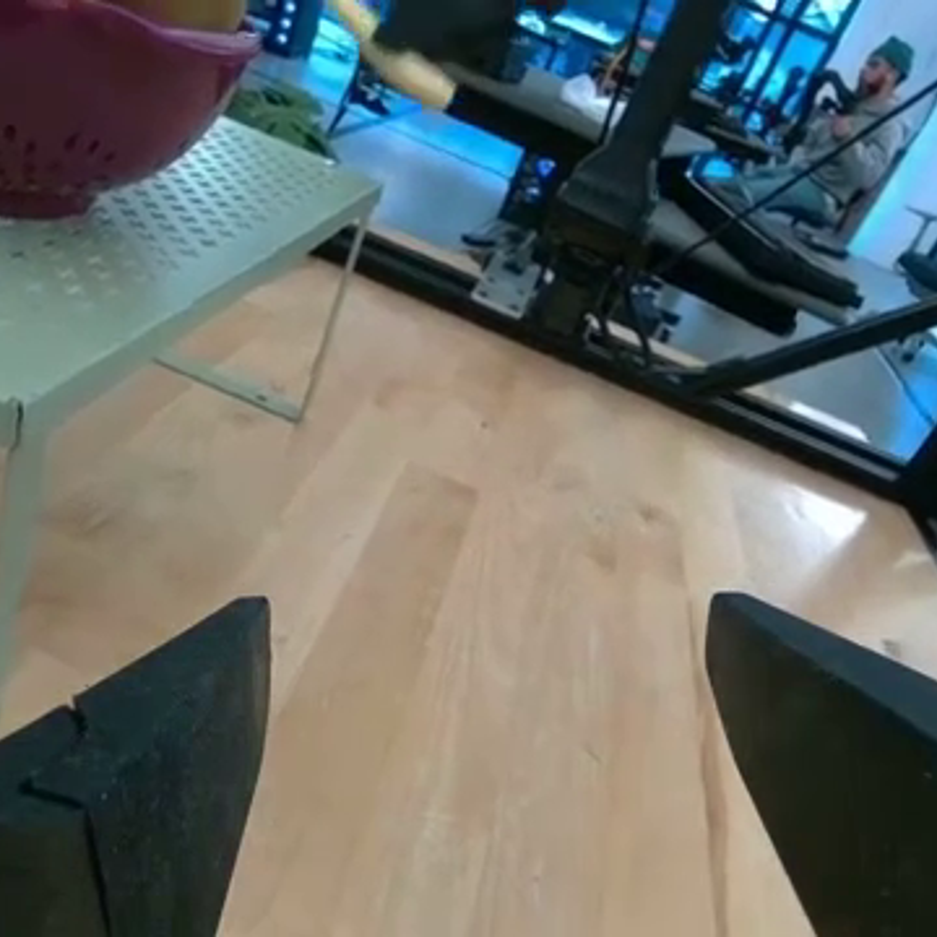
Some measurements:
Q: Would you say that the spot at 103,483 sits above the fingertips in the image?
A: yes
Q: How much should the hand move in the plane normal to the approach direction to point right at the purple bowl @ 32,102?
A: left 10.8 cm, up 7.2 cm
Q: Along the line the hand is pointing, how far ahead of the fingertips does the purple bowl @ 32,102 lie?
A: 14.0 cm
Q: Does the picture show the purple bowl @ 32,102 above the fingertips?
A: yes
